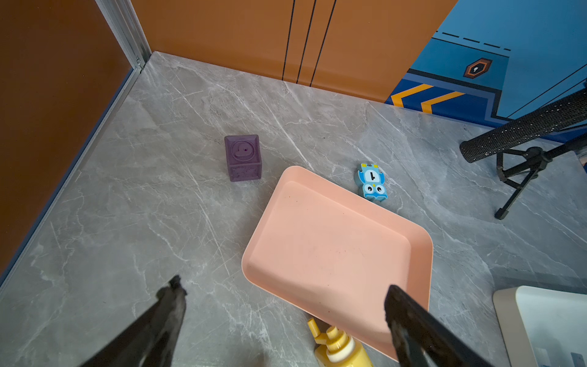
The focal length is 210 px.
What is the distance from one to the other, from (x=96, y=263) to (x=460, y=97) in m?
0.78

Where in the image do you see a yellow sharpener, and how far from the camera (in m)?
(341, 347), 0.224 m

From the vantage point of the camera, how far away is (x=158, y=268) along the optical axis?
29.4 cm

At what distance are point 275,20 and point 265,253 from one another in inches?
16.12

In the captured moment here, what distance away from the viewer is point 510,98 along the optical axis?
1.611 ft

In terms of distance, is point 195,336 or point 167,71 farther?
point 167,71

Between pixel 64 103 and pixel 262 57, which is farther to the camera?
pixel 262 57

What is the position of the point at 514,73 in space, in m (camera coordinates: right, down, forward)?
(0.488, -0.214, 0.441)

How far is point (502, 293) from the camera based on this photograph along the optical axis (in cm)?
34.2

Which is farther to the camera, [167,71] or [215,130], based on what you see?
[167,71]

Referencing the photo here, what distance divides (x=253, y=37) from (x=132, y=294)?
477 millimetres

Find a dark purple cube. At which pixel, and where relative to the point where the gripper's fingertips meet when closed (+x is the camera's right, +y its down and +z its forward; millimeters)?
(243, 156), offset (-71, -86, 236)

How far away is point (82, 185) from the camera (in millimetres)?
323

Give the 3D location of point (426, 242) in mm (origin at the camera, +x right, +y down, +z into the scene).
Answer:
(228, 95, 335)

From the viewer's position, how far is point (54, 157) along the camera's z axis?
344mm

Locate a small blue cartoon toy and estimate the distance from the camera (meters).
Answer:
(371, 180), 0.388 meters

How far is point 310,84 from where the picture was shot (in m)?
0.52

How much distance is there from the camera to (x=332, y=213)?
1.206 feet

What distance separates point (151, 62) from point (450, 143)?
2.304 feet

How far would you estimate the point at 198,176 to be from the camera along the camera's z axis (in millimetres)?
359
